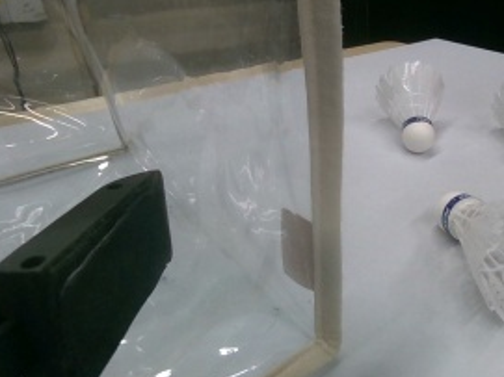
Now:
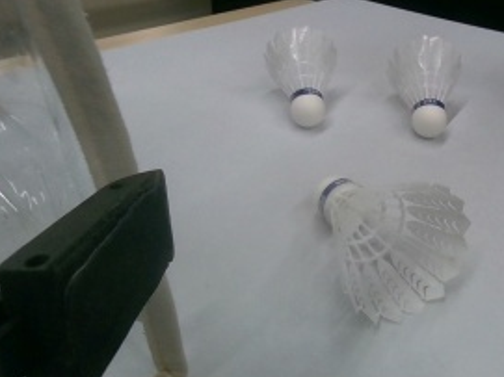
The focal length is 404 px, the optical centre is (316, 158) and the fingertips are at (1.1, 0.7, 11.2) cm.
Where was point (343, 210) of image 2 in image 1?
[468, 221]
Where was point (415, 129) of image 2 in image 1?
out of view
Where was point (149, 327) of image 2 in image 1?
[319, 296]
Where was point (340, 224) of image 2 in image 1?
[465, 233]
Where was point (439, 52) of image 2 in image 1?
out of view
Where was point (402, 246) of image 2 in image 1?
out of view
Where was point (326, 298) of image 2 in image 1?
[454, 299]
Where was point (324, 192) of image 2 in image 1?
[448, 205]
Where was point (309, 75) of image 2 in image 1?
[420, 105]
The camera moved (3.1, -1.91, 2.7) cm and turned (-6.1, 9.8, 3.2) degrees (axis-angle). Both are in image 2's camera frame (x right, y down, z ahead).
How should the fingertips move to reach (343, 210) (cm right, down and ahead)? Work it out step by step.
Match in image 1: (468, 221)
Lens distortion: small
Corrected for the turn = (468, 221) rotated by (6.1, -9.8, -3.2) degrees = (394, 169)
Disparity in x = 394 - 343 = 51 px
Pixels from centre = 394 - 316 = 78 px
Depth = (focal length * move right - pixels from centre * move ahead) / disparity = (404 * 3.1 - 78 * 2.7) / 51 = (1252.4 - 210.6) / 51 = 1041.8 / 51 = 20.4 cm
Right of the camera = (x - centre x) * depth / focal length = (343 - 316) * 20.4 / 404 = 1.4 cm
Down from the camera = (y - centre y) * depth / focal length = (210 - 158) * 20.4 / 404 = 2.6 cm
From the fingertips = (right, down, depth) - fingertips = (1.4, 2.6, 20.4) - (1.1, 0.7, 11.2) = (0.3, 1.9, 9.2) cm
Between the fingers? no
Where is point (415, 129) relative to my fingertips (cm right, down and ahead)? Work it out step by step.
Match in image 1: out of view, so can't triangulate
Depth ~ 30.3 cm
Right of the camera = (x - centre x) * depth / focal length = (415 - 316) * 30.3 / 404 = 7.4 cm
Down from the camera = (y - centre y) * depth / focal length = (129 - 158) * 30.3 / 404 = -2.2 cm
From the fingertips = (right, down, depth) - fingertips = (7.4, -2.2, 30.3) - (1.1, 0.7, 11.2) = (6.3, -2.9, 19.1) cm
Between the fingers? no
